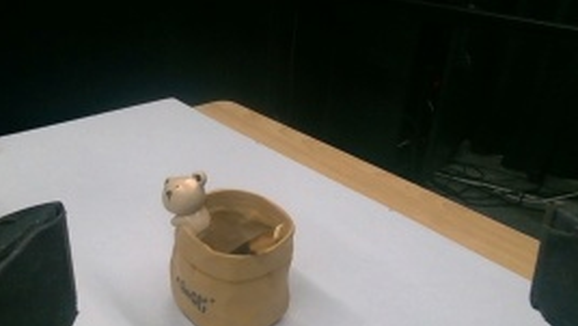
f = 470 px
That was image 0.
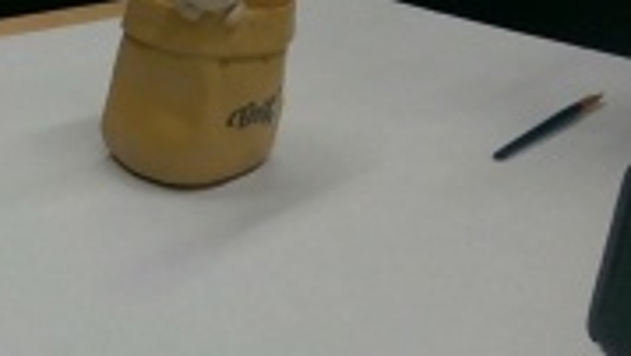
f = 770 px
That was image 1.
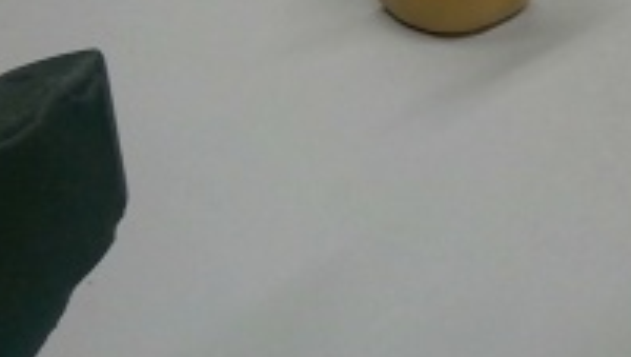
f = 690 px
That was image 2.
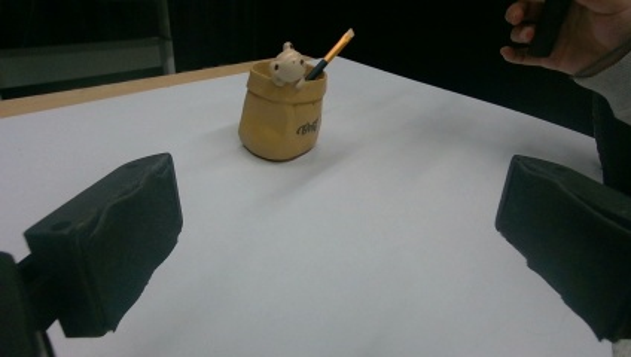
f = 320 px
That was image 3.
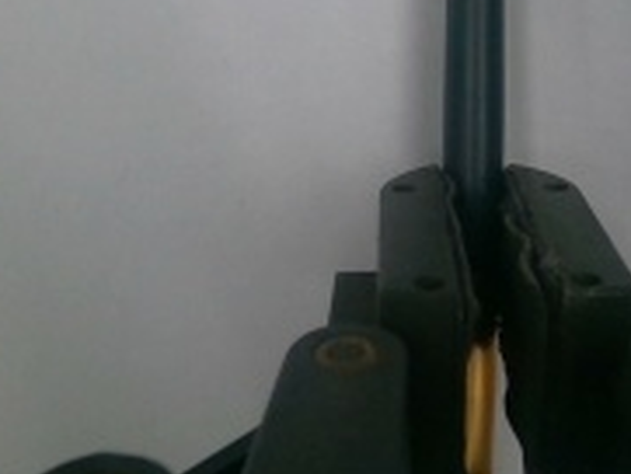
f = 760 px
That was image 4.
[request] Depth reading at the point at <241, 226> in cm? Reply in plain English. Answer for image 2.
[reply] Relative to the camera, the point at <241, 226> sits at a depth of 22.8cm.
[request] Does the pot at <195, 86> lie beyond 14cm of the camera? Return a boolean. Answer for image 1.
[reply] True
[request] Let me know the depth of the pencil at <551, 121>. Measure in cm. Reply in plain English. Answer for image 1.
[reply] From the lens, the pencil at <551, 121> is about 48.1cm away.
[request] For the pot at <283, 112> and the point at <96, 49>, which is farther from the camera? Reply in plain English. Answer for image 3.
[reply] Of the pot at <283, 112> and the point at <96, 49>, the one sitting further away is the point at <96, 49>.
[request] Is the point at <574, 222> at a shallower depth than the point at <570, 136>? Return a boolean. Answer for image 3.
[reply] True
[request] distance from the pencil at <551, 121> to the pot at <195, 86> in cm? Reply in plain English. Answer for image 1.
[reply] The direct distance between the pencil at <551, 121> and the pot at <195, 86> works out to 24.7cm.
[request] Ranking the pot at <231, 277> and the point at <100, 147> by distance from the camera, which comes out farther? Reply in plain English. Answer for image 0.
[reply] Of the pot at <231, 277> and the point at <100, 147>, the camera is farther from the point at <100, 147>.
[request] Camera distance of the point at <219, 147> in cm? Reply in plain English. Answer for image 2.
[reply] Along the camera's viewing axis, the point at <219, 147> is 26.4cm out.
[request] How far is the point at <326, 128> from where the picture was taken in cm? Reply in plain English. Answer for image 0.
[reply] Looking through the camera, the point at <326, 128> is about 180.3cm away.
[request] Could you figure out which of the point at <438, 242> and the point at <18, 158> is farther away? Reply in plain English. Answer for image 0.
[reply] Of the point at <438, 242> and the point at <18, 158>, the camera is farther from the point at <18, 158>.
